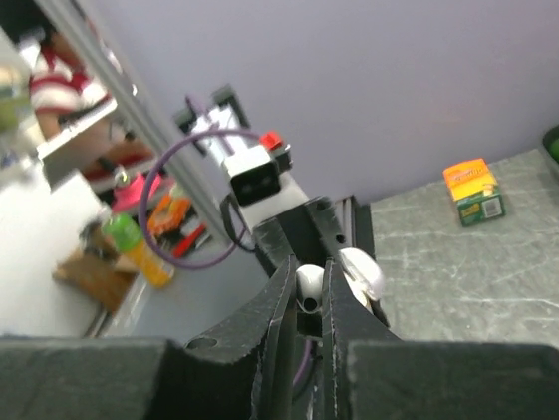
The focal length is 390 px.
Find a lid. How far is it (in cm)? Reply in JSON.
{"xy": [121, 227], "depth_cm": 83.4}
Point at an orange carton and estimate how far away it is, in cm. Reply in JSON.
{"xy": [474, 191], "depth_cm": 64.5}
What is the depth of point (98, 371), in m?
0.032
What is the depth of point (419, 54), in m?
0.690
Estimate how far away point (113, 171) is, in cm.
142.9
